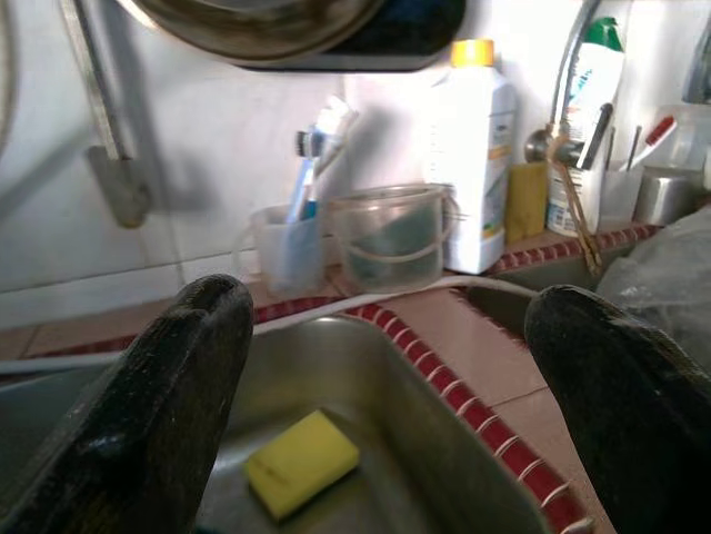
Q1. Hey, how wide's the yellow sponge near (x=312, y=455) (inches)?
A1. 2.6 inches

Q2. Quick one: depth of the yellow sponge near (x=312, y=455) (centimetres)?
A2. 42.5 centimetres

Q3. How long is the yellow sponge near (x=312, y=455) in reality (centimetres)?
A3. 9.2 centimetres

